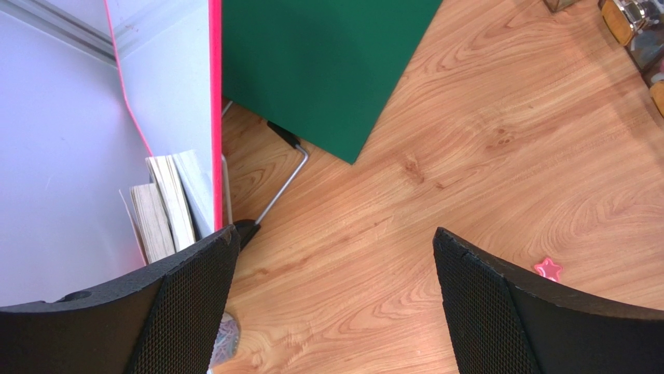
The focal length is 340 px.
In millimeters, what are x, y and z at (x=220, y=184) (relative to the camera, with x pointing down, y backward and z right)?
(-5, -260, -90)

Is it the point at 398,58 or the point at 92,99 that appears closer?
the point at 398,58

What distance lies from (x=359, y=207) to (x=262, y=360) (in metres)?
0.211

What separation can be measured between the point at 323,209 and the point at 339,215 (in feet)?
0.068

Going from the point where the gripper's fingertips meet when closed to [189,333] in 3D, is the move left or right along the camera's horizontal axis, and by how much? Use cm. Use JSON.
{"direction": "left", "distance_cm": 4.3}

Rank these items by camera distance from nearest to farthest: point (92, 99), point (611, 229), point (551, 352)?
point (551, 352) → point (611, 229) → point (92, 99)

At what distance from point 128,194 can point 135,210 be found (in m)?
0.190

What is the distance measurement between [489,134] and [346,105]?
153 mm

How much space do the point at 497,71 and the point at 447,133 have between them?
0.252 ft

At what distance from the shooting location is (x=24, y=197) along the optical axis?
0.385m

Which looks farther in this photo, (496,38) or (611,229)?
(496,38)

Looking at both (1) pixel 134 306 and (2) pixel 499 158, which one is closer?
(1) pixel 134 306

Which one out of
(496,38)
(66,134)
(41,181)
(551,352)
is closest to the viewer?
(551,352)

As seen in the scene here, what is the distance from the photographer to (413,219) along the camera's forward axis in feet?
1.137

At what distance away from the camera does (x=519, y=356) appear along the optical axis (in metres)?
0.078

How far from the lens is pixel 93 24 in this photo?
54.3 cm

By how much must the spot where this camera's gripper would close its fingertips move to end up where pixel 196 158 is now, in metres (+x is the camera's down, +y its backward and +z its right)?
(-0.047, -0.148, -0.124)

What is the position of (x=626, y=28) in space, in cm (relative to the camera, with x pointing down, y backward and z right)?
(-12.8, -26.5, 23.0)

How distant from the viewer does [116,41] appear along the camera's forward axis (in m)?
0.505

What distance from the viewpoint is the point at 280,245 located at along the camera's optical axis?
0.401 metres

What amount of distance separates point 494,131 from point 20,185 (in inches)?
20.79

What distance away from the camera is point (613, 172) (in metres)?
0.287

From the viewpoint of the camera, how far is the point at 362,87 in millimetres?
377

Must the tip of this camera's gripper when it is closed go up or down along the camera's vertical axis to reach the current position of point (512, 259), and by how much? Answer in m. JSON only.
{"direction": "down", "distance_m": 0.044}

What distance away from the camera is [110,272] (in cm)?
41.8

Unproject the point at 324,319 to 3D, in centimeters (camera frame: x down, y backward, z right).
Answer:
(14.1, -36.7, -1.3)

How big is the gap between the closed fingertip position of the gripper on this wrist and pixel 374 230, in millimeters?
216
